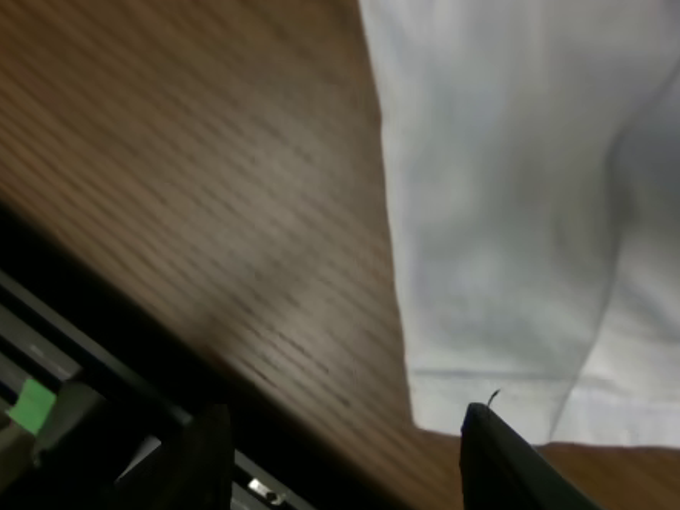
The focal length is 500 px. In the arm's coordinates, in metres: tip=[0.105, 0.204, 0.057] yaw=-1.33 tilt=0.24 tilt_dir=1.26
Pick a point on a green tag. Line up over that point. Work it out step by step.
Green tag: at (34, 406)
Where the gripper would land: (394, 304)
Gap right in the image ~ -0.134 m
Gap up in the image ~ -0.048 m
Image right, in the arm's axes = (cos(yaw), sin(yaw)) = (cos(-1.33), sin(-1.33)) = (0.238, -0.971)
Image up, in the arm's axes = (-sin(yaw), cos(yaw)) = (0.971, 0.238)
Move = gap right * image right + gap up * image up = -0.134 * (0.238, -0.971) + (-0.048) * (0.971, 0.238) = (-0.079, 0.119) m
New position = tip + move = (0.105, 0.204) + (-0.079, 0.119) = (0.026, 0.323) m
Distance to move = sqrt((-0.079)**2 + 0.119**2) = 0.143 m
Already lined up (within 0.02 m)? 0.143 >= 0.02, so no
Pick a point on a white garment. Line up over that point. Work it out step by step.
White garment: at (614, 115)
Where the gripper would land: (394, 304)
Gap right in the image ~ 0.057 m
Gap up in the image ~ 0.059 m
Image right, in the arm's axes = (cos(yaw), sin(yaw)) = (cos(-1.33), sin(-1.33)) = (0.238, -0.971)
Image up, in the arm's axes = (-sin(yaw), cos(yaw)) = (0.971, 0.238)
Move = gap right * image right + gap up * image up = 0.057 * (0.238, -0.971) + 0.059 * (0.971, 0.238) = (0.071, -0.041) m
New position = tip + move = (0.105, 0.204) + (0.071, -0.041) = (0.176, 0.163) m
Distance to move = sqrt(0.071**2 + (-0.041)**2) = 0.082 m
Already lined up (within 0.02 m)? 0.082 >= 0.02, so no
